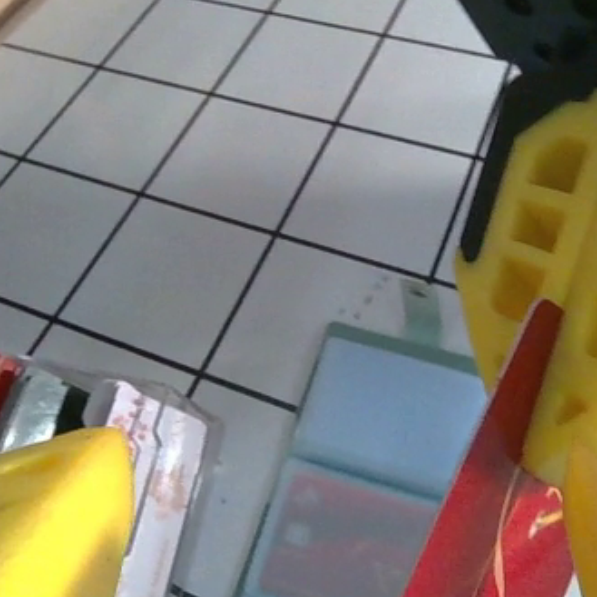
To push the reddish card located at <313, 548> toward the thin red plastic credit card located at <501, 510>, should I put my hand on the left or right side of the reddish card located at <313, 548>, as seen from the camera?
left
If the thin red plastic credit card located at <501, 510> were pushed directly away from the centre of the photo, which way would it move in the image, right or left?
right
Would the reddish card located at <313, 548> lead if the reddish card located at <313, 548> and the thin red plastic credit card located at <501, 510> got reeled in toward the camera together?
no
